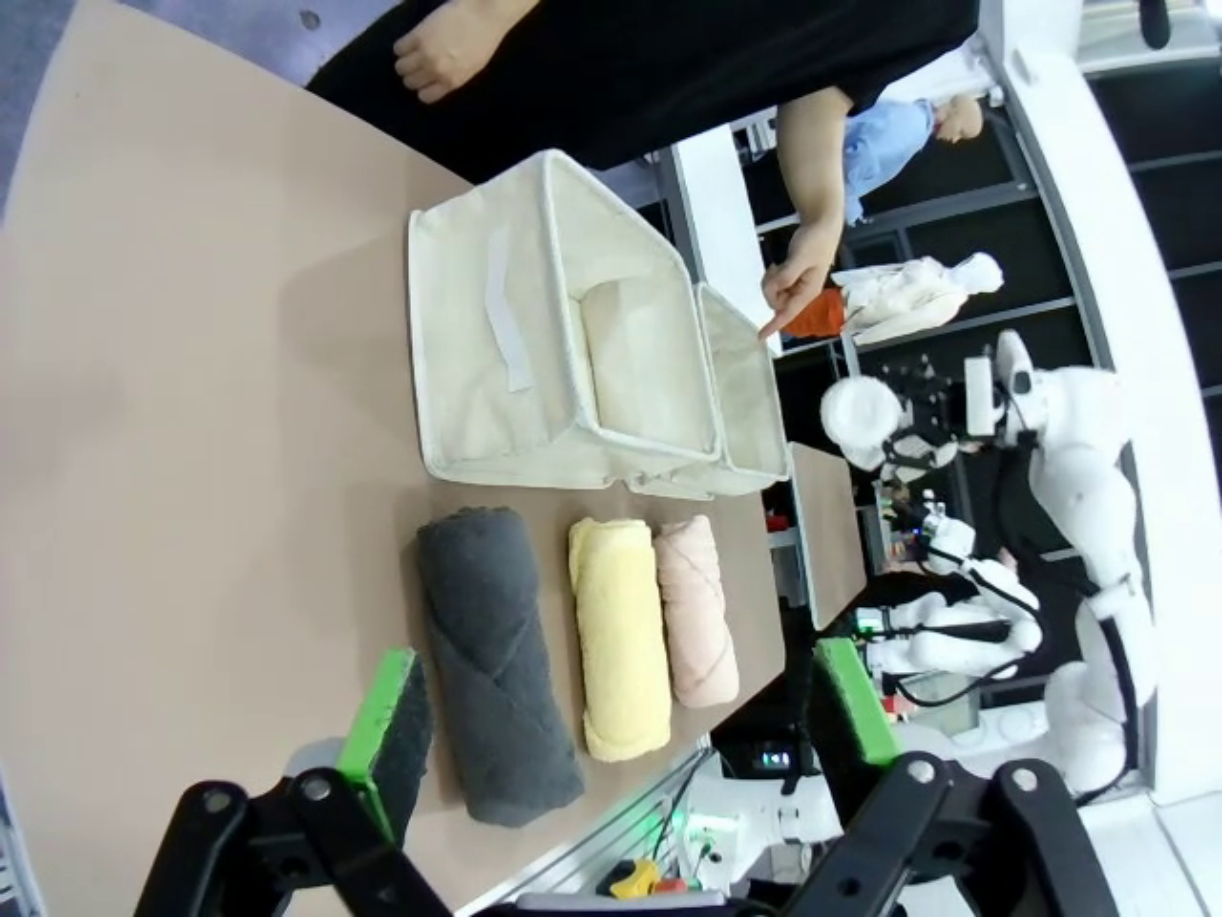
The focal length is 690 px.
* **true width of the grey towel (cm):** 7
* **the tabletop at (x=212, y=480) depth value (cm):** 33
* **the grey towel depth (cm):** 42
